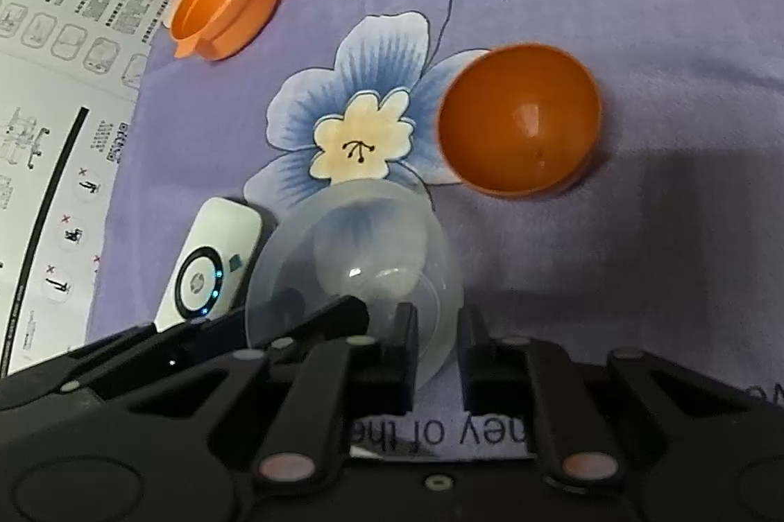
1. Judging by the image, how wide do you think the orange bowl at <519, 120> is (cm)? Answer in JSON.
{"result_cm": 6.5}
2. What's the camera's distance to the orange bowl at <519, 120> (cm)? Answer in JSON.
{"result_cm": 21.3}
